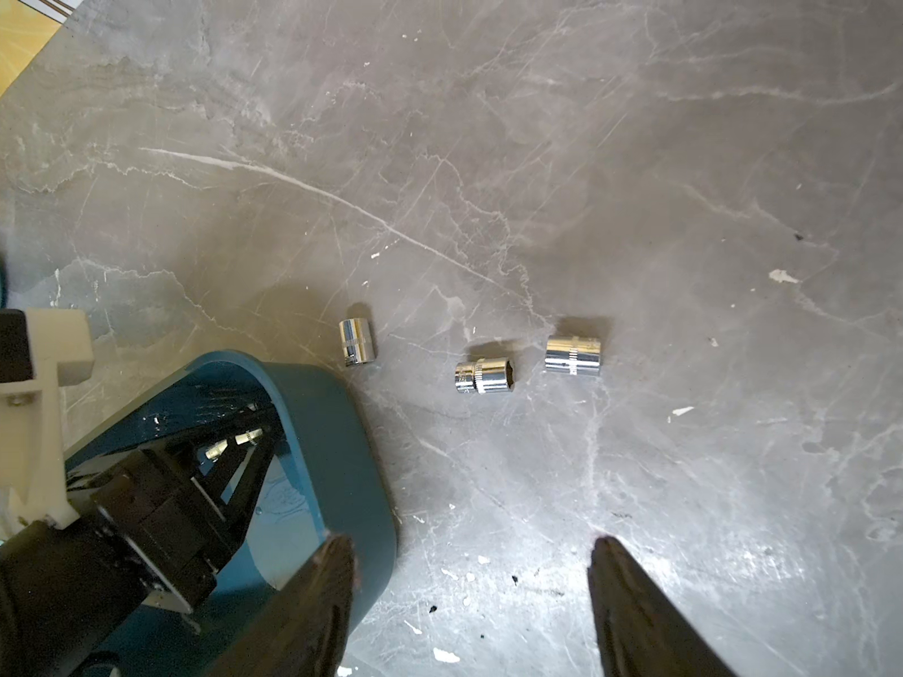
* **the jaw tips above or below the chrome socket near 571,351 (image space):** below
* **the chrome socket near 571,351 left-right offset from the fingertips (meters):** right by 0.053
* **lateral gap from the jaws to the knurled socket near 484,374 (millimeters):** right by 12
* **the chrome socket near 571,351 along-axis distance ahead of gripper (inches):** 3.9
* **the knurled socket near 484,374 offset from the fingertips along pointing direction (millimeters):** 107
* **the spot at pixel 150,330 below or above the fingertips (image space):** above
